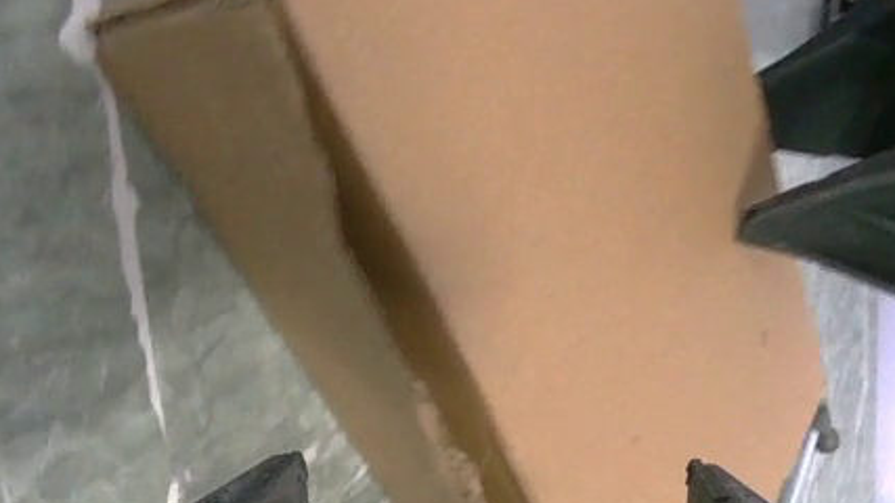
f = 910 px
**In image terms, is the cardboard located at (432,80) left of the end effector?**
yep

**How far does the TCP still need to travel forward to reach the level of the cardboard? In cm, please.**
~7.9 cm

